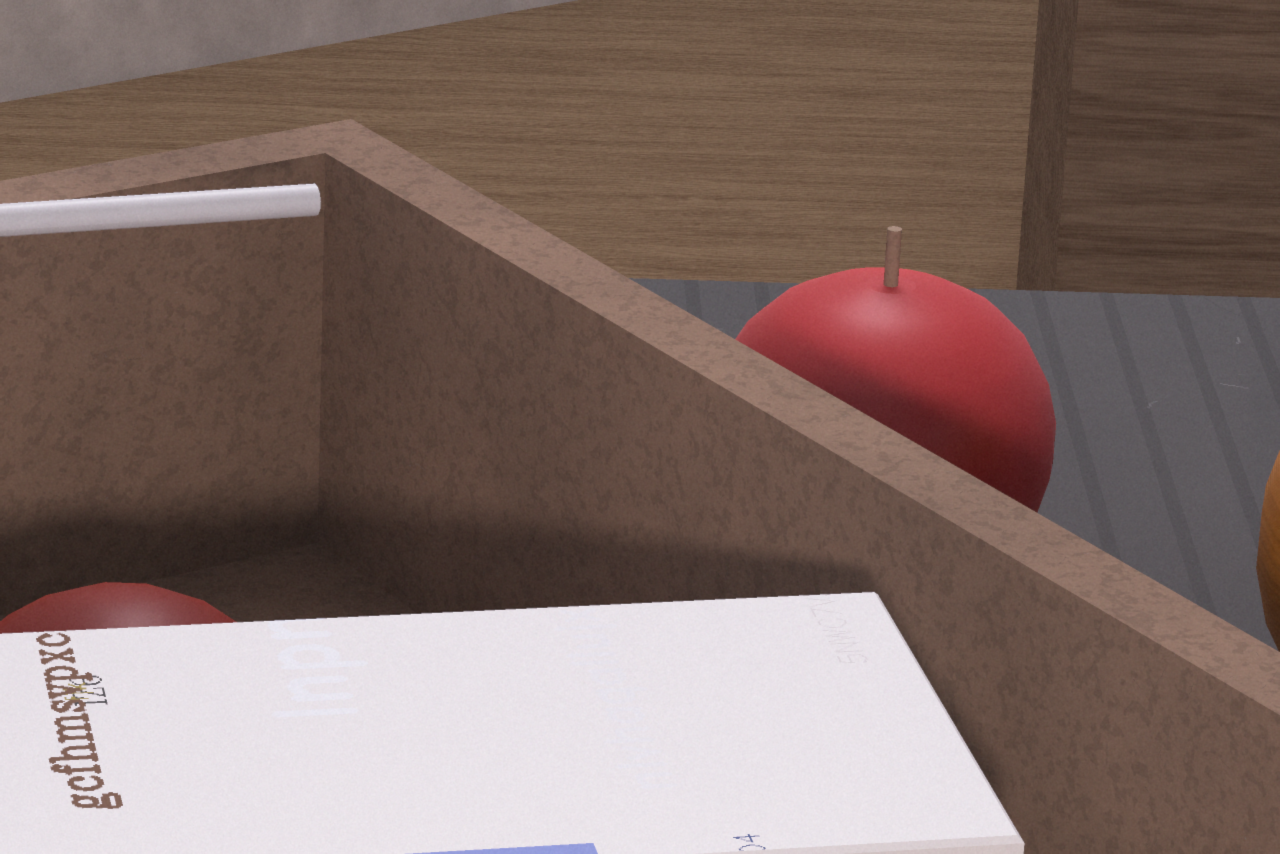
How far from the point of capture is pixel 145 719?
636 mm

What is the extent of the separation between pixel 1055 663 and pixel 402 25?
3.408 metres

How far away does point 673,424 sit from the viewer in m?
0.752

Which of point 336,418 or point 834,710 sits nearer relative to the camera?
point 834,710

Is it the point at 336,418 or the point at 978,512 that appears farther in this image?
the point at 336,418

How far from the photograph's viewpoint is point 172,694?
0.643 metres

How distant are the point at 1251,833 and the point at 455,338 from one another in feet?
0.651

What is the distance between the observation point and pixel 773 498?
73.3 centimetres

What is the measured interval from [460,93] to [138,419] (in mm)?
3113

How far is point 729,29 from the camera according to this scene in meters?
4.106

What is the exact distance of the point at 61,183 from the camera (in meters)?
0.807

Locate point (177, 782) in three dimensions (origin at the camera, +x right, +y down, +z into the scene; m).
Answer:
(-0.058, 0.045, 0.620)

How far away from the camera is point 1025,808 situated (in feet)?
2.278

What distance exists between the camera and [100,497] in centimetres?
82.5

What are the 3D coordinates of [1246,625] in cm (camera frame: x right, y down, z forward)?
(10.5, 3.4, 84.7)

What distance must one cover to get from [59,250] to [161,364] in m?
0.031

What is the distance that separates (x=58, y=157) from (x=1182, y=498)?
2.909m

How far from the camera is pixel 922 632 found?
0.707 meters

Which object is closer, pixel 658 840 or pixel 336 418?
pixel 658 840

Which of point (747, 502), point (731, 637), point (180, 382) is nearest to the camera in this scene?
point (731, 637)

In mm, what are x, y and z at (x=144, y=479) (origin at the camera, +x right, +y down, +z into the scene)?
(-84, 9, 829)

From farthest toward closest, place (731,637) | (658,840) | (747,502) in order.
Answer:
1. (747,502)
2. (731,637)
3. (658,840)
